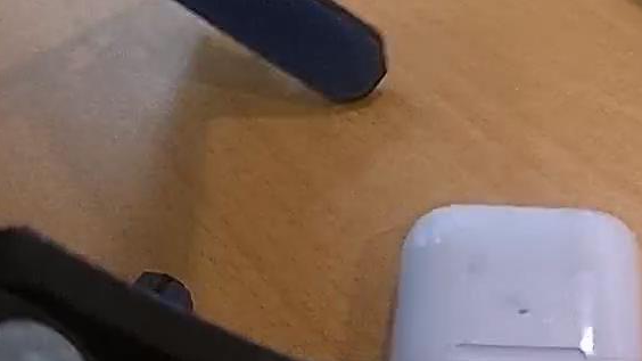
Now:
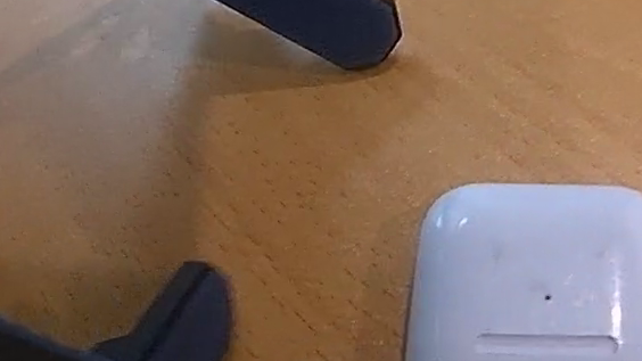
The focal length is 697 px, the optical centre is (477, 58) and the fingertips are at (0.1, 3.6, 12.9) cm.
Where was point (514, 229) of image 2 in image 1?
[491, 246]
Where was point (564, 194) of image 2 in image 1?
[539, 215]
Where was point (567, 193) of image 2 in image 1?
[542, 214]
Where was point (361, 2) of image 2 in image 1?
[350, 35]
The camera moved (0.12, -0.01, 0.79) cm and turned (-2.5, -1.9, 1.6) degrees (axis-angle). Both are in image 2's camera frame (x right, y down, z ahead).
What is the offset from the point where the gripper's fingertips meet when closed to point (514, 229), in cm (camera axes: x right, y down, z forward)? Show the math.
Match in image 1: (491, 246)
Lens distortion: too large to triangulate
Depth by eye: about 10.5 cm
Right of the camera = (x - centre x) * depth / focal length = (514 - 477) * 10.5 / 697 = 0.6 cm
Down from the camera = (y - centre y) * depth / focal length = (229 - 58) * 10.5 / 697 = 2.6 cm
From the fingertips = (right, down, depth) - fingertips = (0.6, 2.6, 10.5) - (0.1, 3.6, 12.9) = (0.5, -1.0, -2.4) cm
Between the fingers? maybe
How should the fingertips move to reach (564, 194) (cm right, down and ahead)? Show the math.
Match in image 1: (539, 215)
Lens distortion: too large to triangulate
Depth by eye: about 11.1 cm
Right of the camera = (x - centre x) * depth / focal length = (564 - 477) * 11.1 / 697 = 1.4 cm
Down from the camera = (y - centre y) * depth / focal length = (194 - 58) * 11.1 / 697 = 2.2 cm
From the fingertips = (right, down, depth) - fingertips = (1.4, 2.2, 11.1) - (0.1, 3.6, 12.9) = (1.3, -1.4, -1.8) cm
Between the fingers? no
